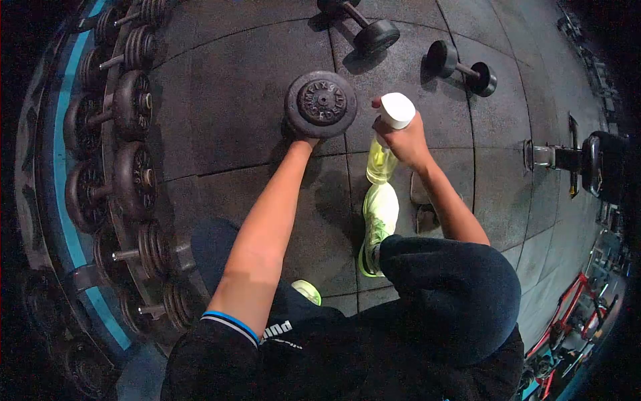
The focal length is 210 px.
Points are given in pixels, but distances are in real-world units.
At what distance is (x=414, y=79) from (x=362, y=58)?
0.187 m

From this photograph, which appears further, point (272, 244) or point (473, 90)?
point (473, 90)

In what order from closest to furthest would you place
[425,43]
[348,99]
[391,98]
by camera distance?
[391,98], [348,99], [425,43]

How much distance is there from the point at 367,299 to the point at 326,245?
0.291m

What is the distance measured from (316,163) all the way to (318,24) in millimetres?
495

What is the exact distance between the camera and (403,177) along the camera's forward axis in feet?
2.066

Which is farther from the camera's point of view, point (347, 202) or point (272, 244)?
point (347, 202)

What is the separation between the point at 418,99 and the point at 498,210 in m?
0.600

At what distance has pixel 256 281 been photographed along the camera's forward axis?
24.7 centimetres

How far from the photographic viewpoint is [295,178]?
0.367 meters

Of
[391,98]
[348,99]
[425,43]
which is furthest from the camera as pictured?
[425,43]

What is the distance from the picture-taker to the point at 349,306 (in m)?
0.732

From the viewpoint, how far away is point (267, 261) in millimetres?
292

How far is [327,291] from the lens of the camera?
711 mm

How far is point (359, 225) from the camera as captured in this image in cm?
65.4

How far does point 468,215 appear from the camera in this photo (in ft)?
0.978

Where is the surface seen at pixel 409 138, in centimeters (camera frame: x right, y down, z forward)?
(14.3, -10.6, 30.0)

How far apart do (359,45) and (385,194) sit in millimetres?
488

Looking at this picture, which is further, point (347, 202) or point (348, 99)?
point (347, 202)

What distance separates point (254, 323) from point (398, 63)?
2.529 ft

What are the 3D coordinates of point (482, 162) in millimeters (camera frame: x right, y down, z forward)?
(629, -164, 610)

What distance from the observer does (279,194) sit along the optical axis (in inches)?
13.09

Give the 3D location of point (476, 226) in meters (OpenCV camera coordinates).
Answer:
(0.282, 0.041, 0.296)
